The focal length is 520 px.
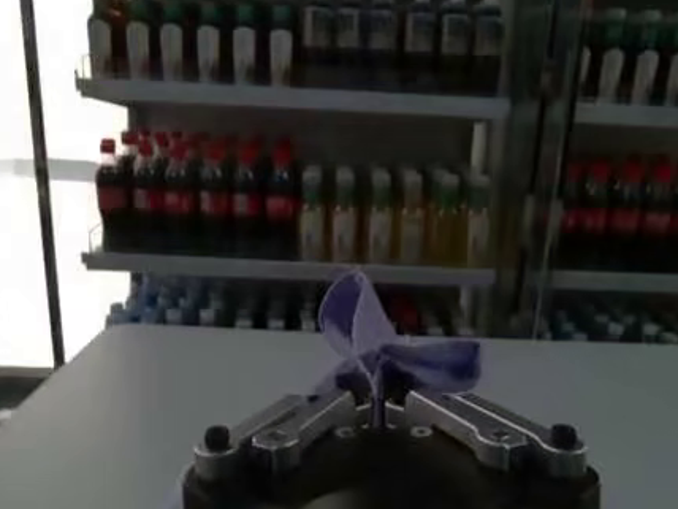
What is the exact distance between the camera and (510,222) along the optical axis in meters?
1.08

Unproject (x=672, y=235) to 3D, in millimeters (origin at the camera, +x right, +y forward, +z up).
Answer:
(732, 1137, 41)

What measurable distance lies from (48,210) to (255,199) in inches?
15.82

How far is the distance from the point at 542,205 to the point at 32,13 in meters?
1.00

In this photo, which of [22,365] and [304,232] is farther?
[22,365]

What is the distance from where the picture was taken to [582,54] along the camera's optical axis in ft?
3.20

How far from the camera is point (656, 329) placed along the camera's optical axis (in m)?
1.18

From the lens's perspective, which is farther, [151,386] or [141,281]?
[141,281]

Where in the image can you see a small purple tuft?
(373,335)

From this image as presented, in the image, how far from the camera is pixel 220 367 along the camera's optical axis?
0.52m

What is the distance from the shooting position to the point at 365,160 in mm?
1279

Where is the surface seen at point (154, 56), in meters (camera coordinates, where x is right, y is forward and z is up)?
(-0.377, 1.065, 0.404)

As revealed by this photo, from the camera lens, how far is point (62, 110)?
5.180ft

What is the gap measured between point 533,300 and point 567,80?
1.380 ft

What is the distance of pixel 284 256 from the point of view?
3.707 ft

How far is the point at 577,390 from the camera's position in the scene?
1.667 ft

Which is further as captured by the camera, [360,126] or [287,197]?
[360,126]

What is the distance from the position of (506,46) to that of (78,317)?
5.032ft
